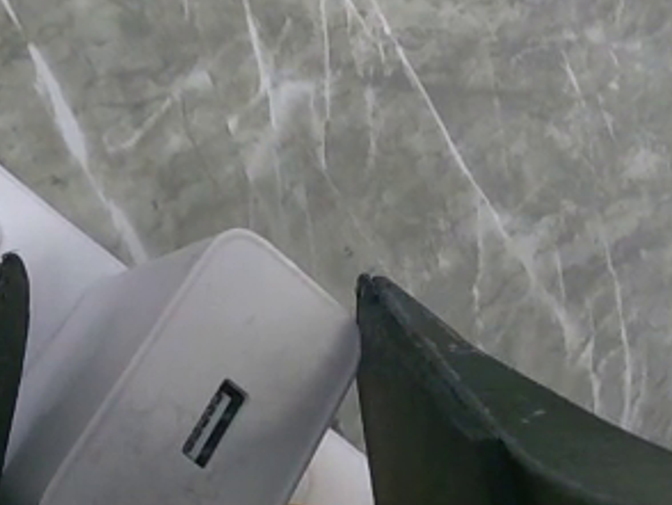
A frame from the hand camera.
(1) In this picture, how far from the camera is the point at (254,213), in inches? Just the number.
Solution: 9.3
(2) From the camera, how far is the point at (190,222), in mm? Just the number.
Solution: 225
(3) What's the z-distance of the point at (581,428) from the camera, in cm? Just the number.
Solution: 9.0
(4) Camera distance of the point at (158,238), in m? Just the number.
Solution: 0.220
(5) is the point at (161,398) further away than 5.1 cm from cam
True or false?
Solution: True.
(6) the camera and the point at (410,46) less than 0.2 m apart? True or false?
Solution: False.
